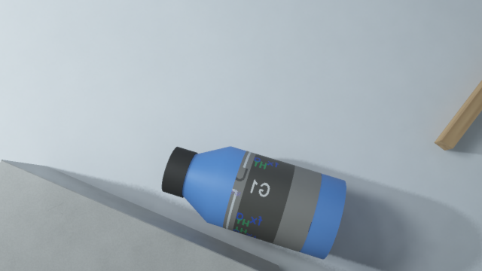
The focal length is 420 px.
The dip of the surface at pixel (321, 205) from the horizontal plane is 12 degrees.
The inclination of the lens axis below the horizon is 81 degrees.
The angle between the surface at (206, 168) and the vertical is 55 degrees.
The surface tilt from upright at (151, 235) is 90 degrees.
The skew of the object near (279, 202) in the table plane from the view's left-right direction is 17 degrees.
